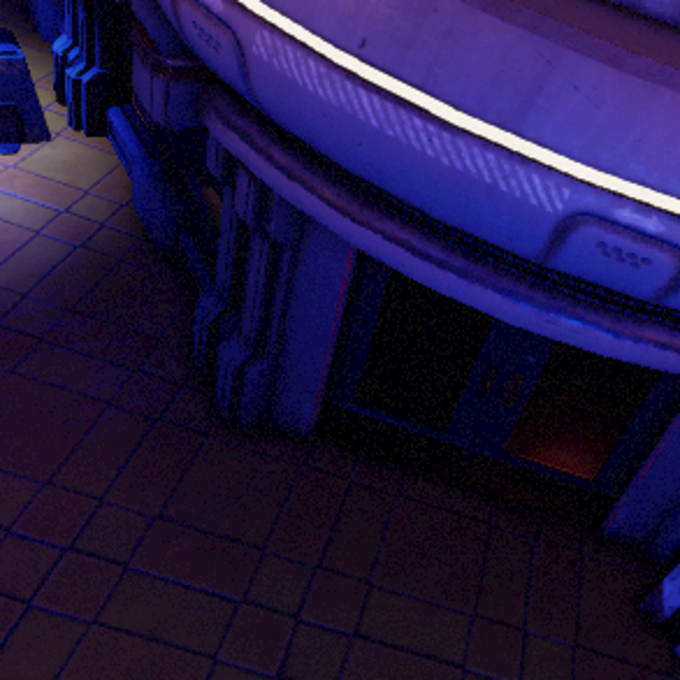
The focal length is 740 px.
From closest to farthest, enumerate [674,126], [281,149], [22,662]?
[674,126]
[281,149]
[22,662]

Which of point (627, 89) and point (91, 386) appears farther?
point (91, 386)

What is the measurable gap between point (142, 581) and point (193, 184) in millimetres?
4173

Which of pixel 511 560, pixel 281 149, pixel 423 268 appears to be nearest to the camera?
pixel 423 268

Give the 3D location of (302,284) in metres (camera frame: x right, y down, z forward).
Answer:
(-0.24, -0.45, 5.97)

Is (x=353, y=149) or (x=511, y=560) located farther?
(x=511, y=560)

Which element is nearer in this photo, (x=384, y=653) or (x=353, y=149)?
(x=353, y=149)

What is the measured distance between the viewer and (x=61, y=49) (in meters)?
9.89

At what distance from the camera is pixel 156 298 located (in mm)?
8186

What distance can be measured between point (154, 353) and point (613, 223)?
543cm

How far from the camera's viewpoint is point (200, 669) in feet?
18.5

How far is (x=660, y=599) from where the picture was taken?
6.09 meters

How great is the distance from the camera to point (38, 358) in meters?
7.41

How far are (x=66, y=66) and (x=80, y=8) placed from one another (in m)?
0.84

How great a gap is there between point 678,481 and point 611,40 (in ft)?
14.5

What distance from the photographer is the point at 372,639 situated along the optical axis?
5912 millimetres

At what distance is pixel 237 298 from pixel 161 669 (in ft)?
9.67

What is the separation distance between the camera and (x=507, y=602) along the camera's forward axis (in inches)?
246

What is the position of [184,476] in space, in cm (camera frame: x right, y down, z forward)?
(-122, 112, 673)

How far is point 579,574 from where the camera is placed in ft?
21.3

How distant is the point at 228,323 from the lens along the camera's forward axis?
22.8 feet

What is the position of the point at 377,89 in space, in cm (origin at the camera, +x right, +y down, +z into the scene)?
(18, -113, 330)

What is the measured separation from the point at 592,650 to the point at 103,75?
8.32m
